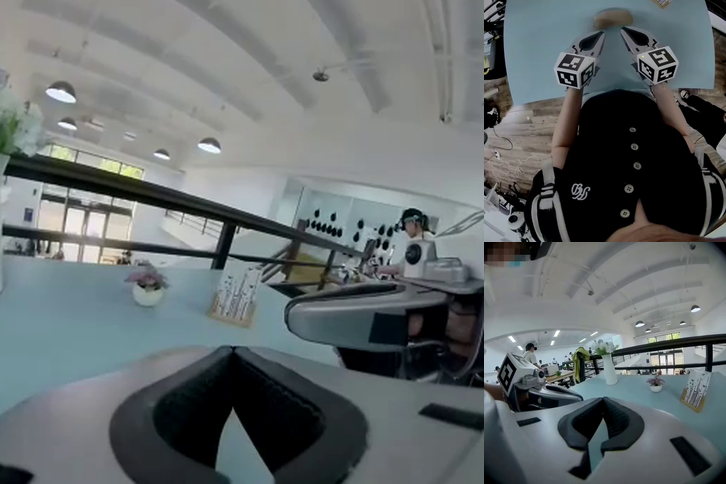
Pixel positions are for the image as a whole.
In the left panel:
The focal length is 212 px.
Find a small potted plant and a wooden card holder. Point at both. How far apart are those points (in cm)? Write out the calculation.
Small potted plant: at (148, 287), depth ≈ 41.2 cm
Wooden card holder: at (234, 295), depth ≈ 48.6 cm
Difference in the image plane ≈ 17.9 cm
Depth difference = 48.6 − 41.2 = 7.4 cm
Total distance = √(difference in the image plane² + depth difference²) = √(17.9² + 7.4²) = 19.4 cm
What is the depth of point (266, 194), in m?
4.874
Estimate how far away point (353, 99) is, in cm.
305.6
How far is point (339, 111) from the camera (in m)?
3.560
